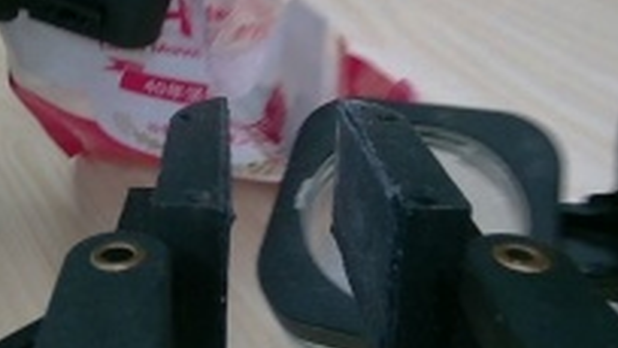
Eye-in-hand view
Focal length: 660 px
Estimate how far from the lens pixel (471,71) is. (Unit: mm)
310
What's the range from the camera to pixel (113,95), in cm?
21
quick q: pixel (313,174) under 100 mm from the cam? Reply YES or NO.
NO
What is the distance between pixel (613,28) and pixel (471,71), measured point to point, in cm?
7
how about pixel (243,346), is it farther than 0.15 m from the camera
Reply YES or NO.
YES
